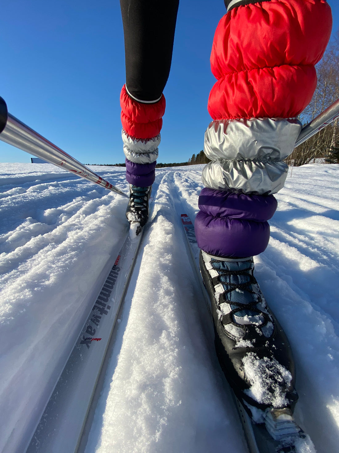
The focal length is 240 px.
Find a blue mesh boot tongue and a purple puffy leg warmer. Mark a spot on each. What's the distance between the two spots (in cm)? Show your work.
Blue mesh boot tongue: at (235, 282), depth ≈ 40.7 cm
Purple puffy leg warmer: at (233, 223), depth ≈ 40.3 cm
Gap across the image ≈ 10.1 cm
Depth gap = 40.7 - 40.3 = 0.4 cm
Total distance = sqrt(gap across the image^2 + depth gap^2) = sqrt(10.1^2 + 0.4^2) = 10.1 cm
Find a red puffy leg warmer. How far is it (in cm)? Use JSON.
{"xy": [141, 116], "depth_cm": 68.6}
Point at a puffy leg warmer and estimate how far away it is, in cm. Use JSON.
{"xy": [141, 137], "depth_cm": 75.3}
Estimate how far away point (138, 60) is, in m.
0.548
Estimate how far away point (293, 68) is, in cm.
33.7
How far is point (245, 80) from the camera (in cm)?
35.2
